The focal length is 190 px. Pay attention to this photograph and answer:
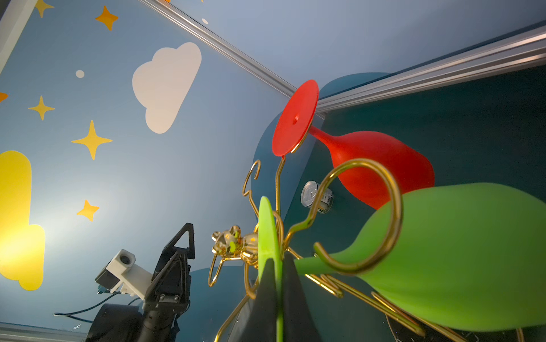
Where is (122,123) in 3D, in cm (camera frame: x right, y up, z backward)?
(-49.0, 9.7, -61.7)

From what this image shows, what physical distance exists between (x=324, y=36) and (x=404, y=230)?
1.439 feet

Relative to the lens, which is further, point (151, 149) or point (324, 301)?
point (151, 149)

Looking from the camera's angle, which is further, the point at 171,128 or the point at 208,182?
the point at 208,182

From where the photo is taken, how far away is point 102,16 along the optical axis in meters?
0.576

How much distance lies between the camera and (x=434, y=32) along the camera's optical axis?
0.321m

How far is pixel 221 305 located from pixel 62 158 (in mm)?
733

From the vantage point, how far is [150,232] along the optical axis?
673 mm

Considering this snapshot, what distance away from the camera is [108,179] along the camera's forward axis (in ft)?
2.030

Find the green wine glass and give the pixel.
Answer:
[458,257]

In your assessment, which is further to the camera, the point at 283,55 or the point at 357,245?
the point at 283,55

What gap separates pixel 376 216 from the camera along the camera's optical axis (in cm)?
12.3

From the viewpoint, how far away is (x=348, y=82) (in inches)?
22.19

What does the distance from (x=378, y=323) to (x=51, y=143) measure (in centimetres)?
92.2

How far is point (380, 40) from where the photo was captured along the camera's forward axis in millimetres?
383

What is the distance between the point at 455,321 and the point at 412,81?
37.8 centimetres

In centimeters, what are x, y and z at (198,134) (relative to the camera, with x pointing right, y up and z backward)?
(-27.4, 7.4, -69.2)

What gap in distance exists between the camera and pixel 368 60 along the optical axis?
1.468 ft
